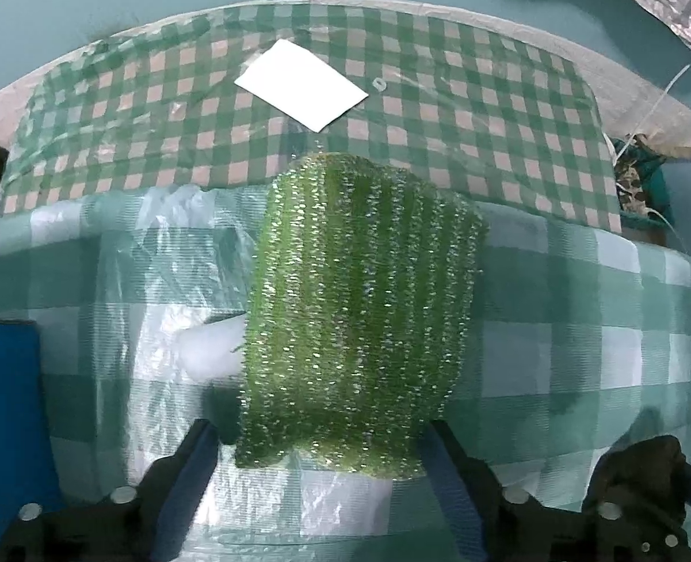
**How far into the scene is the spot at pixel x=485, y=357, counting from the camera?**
5 inches.

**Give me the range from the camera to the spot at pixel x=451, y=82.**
20 inches.

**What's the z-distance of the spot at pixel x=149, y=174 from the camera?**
18 inches.

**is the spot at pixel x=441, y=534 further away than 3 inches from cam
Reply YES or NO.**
YES.

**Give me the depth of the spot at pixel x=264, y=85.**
19 inches.

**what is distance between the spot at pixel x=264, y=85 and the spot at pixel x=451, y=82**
12 inches.

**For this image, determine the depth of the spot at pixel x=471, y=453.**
5 inches.

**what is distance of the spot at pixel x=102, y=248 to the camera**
5 inches.

